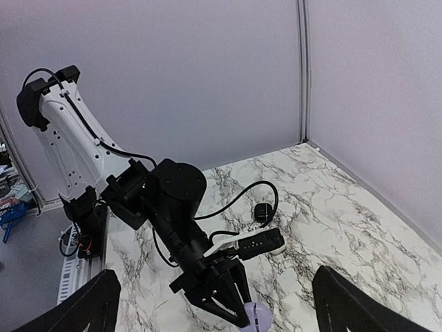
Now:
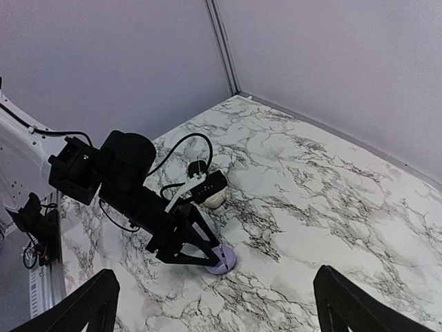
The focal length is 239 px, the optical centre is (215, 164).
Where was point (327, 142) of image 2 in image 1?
[383, 216]
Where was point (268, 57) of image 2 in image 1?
[347, 118]
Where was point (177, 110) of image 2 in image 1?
[247, 142]
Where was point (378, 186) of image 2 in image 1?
[418, 268]
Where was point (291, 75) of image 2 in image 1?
[365, 142]
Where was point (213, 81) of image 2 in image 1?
[286, 123]
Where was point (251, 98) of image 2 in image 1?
[318, 150]
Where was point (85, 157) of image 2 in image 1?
moved
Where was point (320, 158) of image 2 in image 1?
[374, 229]
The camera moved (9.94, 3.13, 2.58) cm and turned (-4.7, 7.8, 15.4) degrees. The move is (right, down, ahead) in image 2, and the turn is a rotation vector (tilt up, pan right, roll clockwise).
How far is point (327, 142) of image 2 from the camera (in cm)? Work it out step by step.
Match in image 1: (383, 216)
Lens distortion: too large to triangulate
Depth by eye ≈ 51.4 cm
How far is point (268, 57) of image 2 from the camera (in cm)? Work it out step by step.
Match in image 1: (347, 118)
Lens distortion: too large to triangulate
Depth by eye ≈ 63.8 cm
